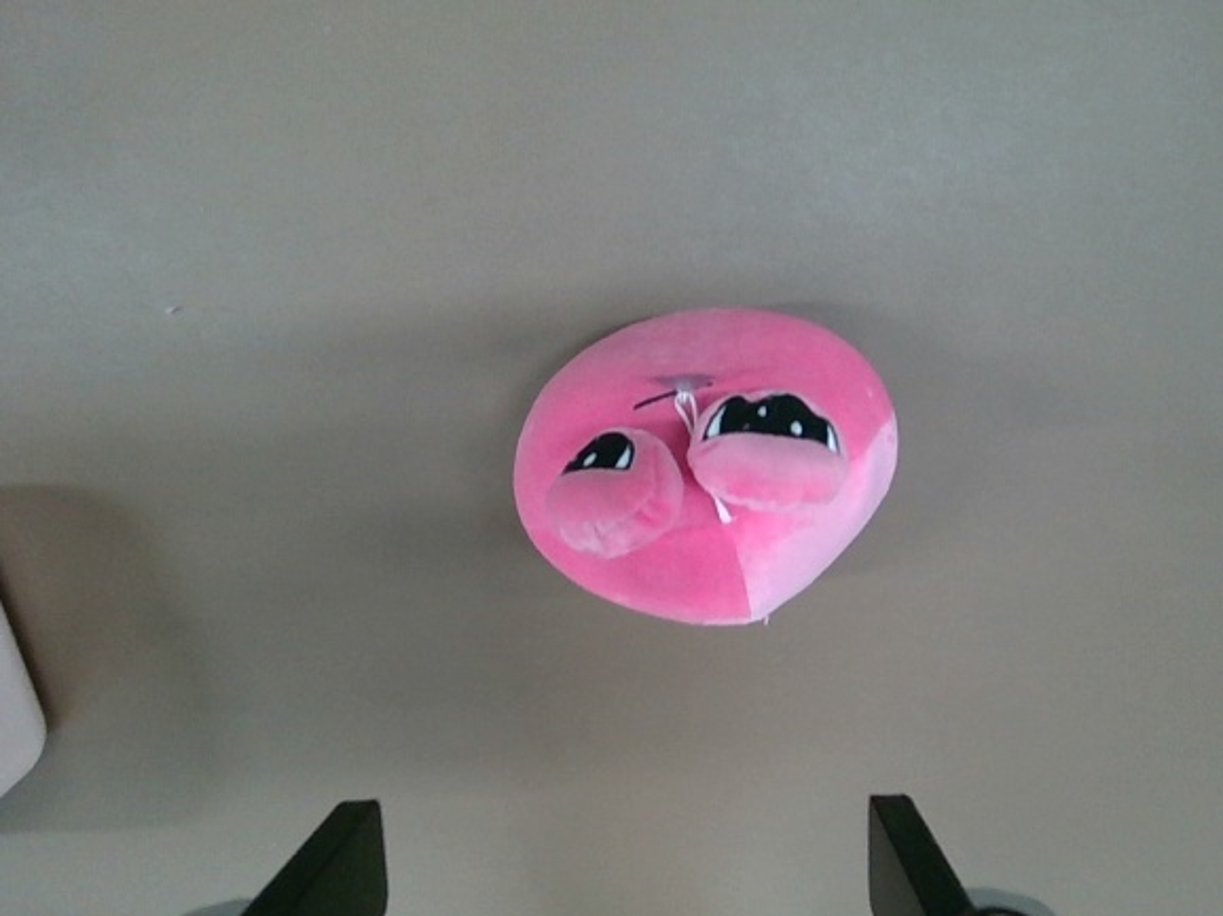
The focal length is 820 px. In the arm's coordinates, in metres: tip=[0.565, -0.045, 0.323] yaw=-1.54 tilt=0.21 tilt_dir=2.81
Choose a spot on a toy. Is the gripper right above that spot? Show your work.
Toy: at (707, 453)
Where the gripper would land: (682, 531)
Gap right in the image ~ 0.011 m
Gap up in the image ~ 0.035 m
Image right, in the arm's axes = (cos(yaw), sin(yaw)) = (cos(-1.54), sin(-1.54)) = (0.031, -1.000)
Image up, in the arm's axes = (-sin(yaw), cos(yaw)) = (1.000, 0.031)
Move = gap right * image right + gap up * image up = 0.011 * (0.031, -1.000) + 0.035 * (1.000, 0.031) = (0.035, -0.010) m
Target = tip + move = (0.565, -0.045) + (0.035, -0.010) = (0.600, -0.055) m
Distance to move = sqrt(0.035**2 + (-0.010)**2) = 0.036 m
Lined up (within 0.02 m)? 0.036 >= 0.02, so no
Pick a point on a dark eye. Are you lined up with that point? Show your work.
Dark eye: at (777, 413)
Where the gripper would land: (682, 531)
Gap right in the image ~ 0.036 m
Gap up in the image ~ 0.047 m
Image right, in the arm's axes = (cos(yaw), sin(yaw)) = (cos(-1.54), sin(-1.54)) = (0.031, -1.000)
Image up, in the arm's axes = (-sin(yaw), cos(yaw)) = (1.000, 0.031)
Move = gap right * image right + gap up * image up = 0.036 * (0.031, -1.000) + 0.047 * (1.000, 0.031) = (0.048, -0.035) m
Target = tip + move = (0.565, -0.045) + (0.048, -0.035) = (0.613, -0.080) m
Distance to move = sqrt(0.048**2 + (-0.035)**2) = 0.059 m
Lined up (within 0.02 m)? 0.059 >= 0.02, so no
